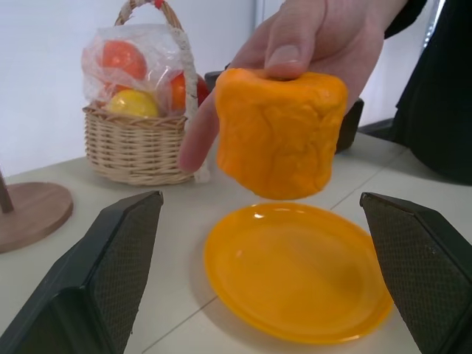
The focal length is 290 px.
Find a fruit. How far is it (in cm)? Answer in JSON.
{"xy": [131, 102], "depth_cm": 39.5}
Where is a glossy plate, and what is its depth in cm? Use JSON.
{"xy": [293, 268], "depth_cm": 30.9}
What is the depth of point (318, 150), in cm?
11.9
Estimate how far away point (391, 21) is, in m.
0.21
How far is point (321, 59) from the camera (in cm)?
16.5
